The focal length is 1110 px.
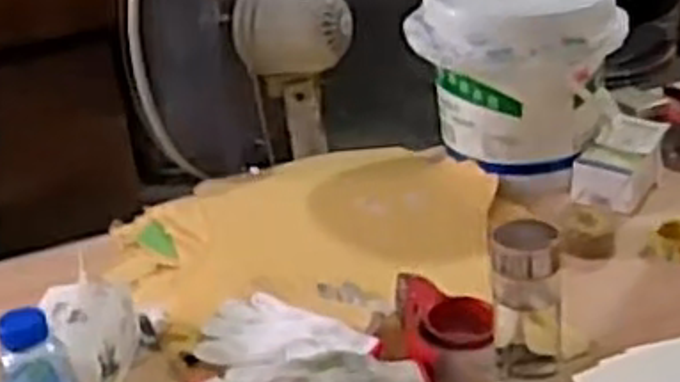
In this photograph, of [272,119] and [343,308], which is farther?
[272,119]

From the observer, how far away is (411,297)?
1158mm

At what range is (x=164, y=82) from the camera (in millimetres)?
1596

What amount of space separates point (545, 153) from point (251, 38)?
1.401 feet

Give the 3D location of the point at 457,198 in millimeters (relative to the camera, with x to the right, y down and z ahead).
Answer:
(154, 9, 1463)

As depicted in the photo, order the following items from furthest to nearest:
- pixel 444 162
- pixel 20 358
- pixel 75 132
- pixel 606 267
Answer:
pixel 75 132 > pixel 444 162 > pixel 606 267 > pixel 20 358

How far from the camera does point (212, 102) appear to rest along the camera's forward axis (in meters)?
1.58

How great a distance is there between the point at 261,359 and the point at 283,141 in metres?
0.54

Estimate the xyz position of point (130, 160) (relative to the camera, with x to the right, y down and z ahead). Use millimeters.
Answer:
(-539, -78, 2919)

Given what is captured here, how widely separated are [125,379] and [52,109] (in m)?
1.75

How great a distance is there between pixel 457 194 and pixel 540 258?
0.47m

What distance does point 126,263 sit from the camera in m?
1.35

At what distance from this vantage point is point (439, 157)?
4.907ft

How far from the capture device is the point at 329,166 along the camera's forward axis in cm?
149.0

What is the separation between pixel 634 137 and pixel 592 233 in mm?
208

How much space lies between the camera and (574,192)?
1395 millimetres

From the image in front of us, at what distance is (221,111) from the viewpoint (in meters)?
1.59

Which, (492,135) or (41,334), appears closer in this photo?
(41,334)

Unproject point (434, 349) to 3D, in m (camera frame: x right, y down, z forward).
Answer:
(0.093, 0.156, 1.102)

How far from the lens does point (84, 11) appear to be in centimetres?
262.7

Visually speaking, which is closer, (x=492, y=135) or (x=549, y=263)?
(x=549, y=263)

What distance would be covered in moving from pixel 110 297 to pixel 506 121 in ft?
1.78

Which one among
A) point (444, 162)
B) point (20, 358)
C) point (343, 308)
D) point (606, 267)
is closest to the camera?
point (20, 358)
